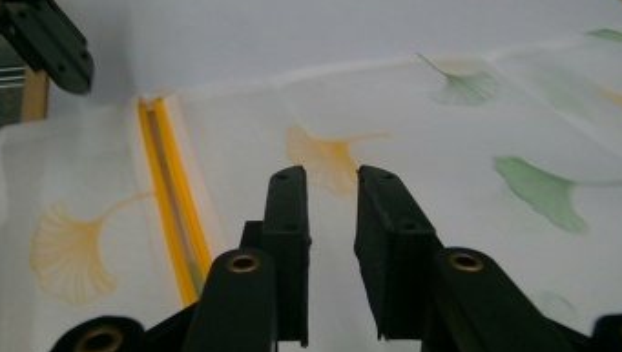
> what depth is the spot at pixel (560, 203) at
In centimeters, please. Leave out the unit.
22.1
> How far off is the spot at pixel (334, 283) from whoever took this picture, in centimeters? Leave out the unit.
17.8
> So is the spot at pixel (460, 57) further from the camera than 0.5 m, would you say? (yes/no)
No
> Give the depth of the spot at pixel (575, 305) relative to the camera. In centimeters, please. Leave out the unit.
18.7
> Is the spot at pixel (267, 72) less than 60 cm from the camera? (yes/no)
Yes
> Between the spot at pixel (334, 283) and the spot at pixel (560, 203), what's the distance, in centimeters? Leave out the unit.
13.8
